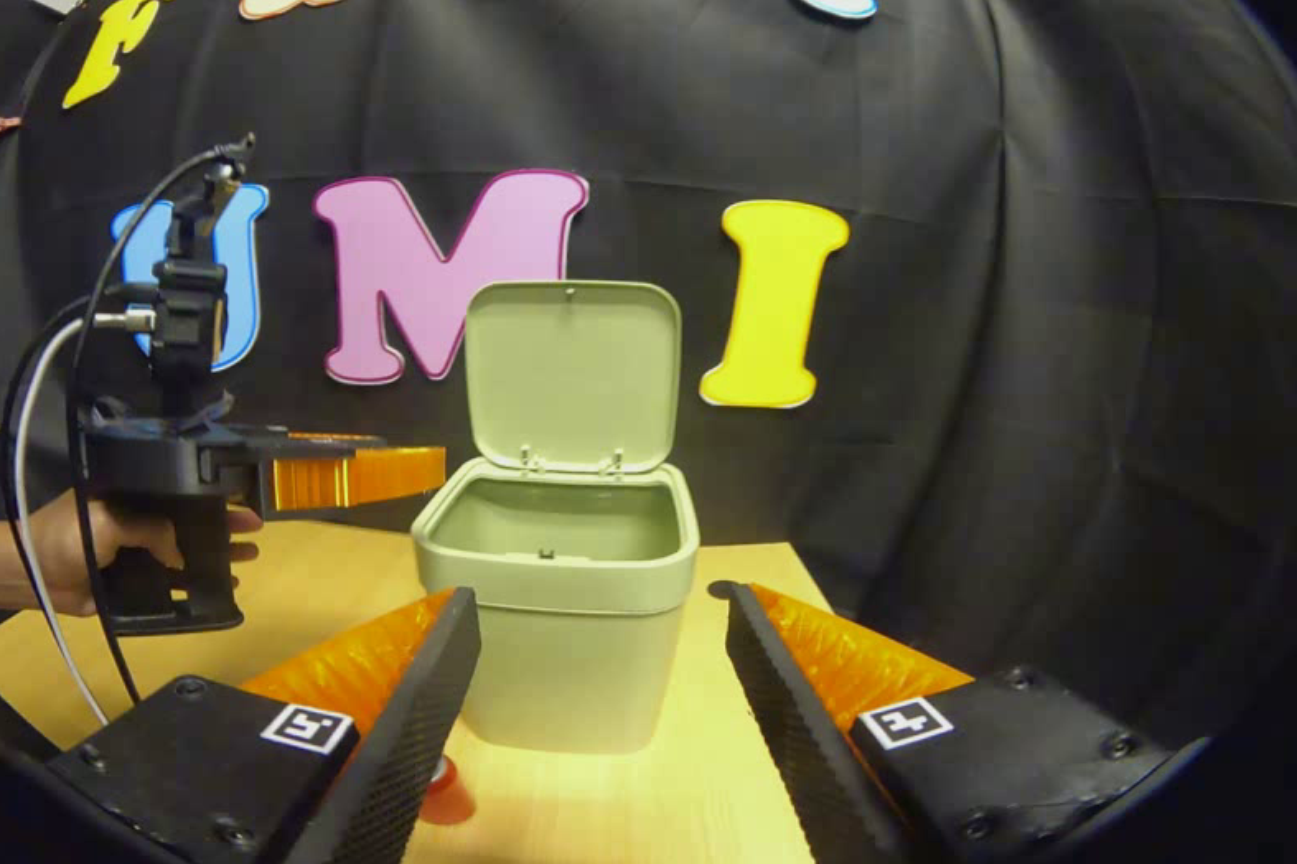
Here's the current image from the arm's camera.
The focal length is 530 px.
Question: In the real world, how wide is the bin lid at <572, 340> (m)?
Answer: I'd estimate 0.194 m.

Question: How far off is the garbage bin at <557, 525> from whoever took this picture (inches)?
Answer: It's about 21.3 in away.

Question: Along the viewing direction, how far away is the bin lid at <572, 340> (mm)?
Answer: I'd say 467 mm.

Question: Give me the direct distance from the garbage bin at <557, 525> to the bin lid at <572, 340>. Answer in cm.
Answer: About 22.8 cm, straight-line.

